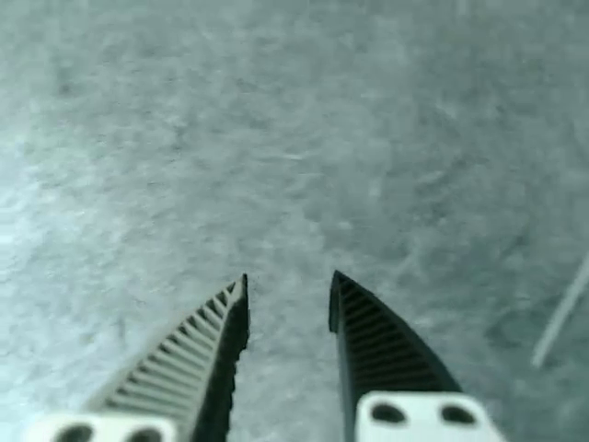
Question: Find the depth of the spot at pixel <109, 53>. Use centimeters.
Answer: That's 23.2 centimeters.

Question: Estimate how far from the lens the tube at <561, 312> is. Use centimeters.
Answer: The depth is 17.9 centimeters.

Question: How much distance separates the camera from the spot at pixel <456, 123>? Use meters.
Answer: Somewhere near 0.197 meters.

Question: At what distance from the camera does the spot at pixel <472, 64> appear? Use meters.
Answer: I'd say 0.200 meters.

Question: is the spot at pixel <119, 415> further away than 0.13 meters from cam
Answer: Nope.

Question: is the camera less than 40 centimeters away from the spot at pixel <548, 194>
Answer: Yep.

